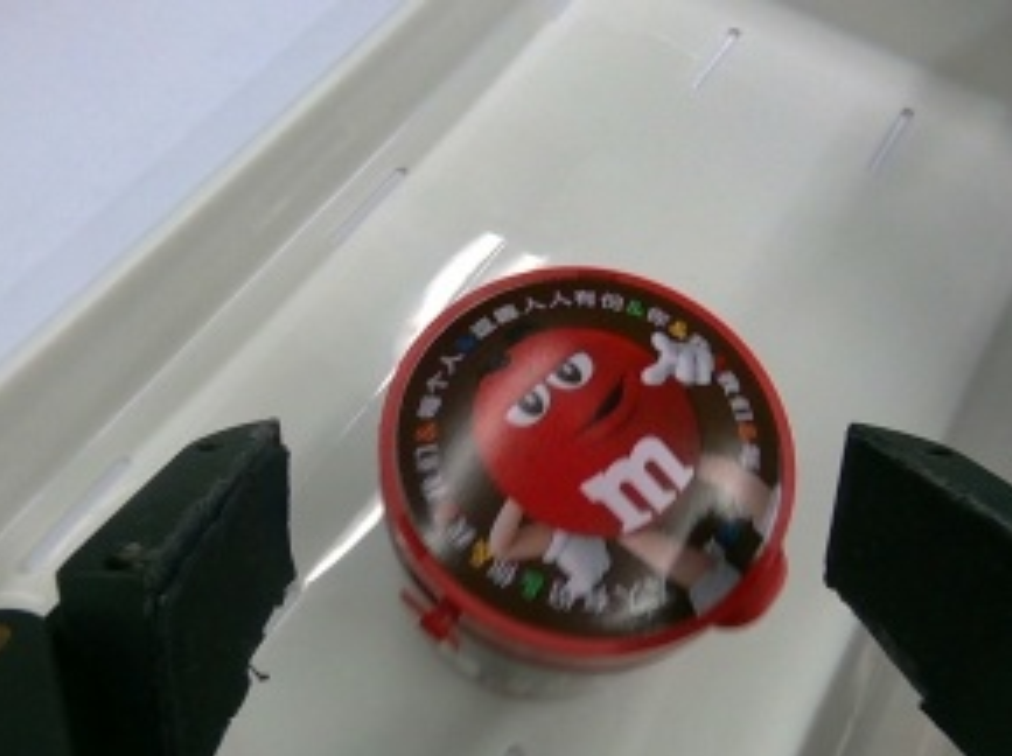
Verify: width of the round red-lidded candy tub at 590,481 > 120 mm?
No
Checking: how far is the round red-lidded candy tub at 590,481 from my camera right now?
11.3 cm
